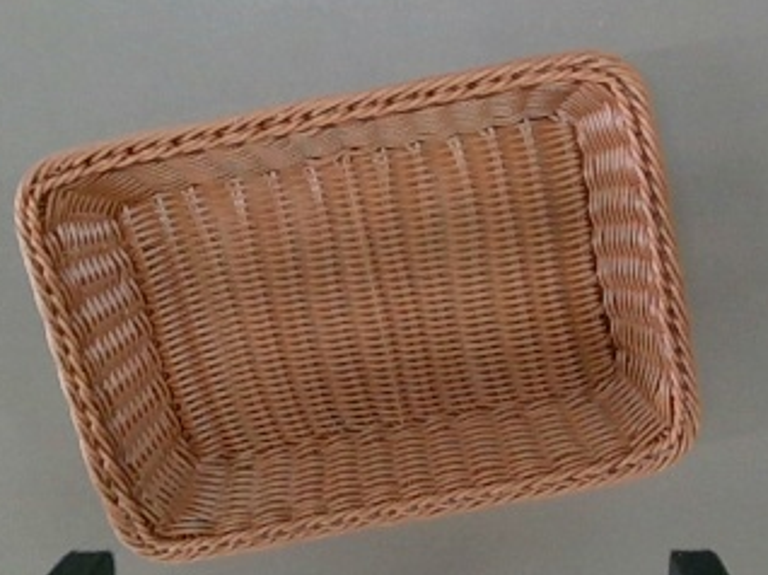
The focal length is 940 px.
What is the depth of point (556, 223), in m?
0.561
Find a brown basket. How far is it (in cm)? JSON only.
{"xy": [394, 303], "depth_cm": 56.9}
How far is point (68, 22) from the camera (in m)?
0.534
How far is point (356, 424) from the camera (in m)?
0.585
